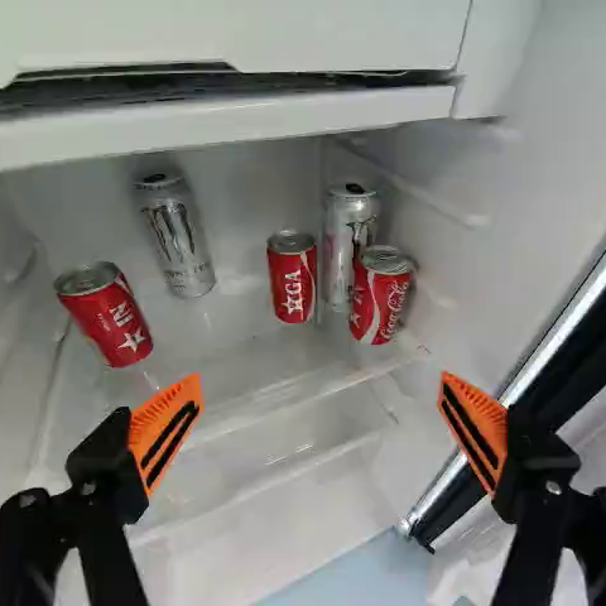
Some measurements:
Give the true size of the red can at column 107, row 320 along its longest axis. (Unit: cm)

10.8

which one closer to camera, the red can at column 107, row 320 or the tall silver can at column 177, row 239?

red can

